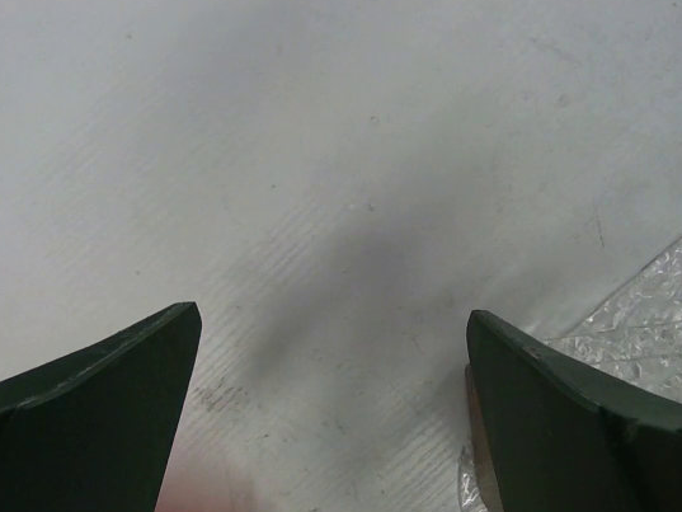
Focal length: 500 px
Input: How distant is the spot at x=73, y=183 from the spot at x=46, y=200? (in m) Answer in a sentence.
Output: The straight-line distance between the spot at x=46, y=200 and the spot at x=73, y=183 is 0.014 m.
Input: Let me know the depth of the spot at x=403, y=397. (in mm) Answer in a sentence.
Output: The spot at x=403, y=397 is at a depth of 219 mm.
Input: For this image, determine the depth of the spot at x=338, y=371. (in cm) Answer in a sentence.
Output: The spot at x=338, y=371 lies at roughly 22.0 cm from the camera.
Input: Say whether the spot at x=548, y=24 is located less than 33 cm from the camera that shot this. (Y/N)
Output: Y
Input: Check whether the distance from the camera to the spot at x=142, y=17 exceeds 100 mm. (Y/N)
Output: Y
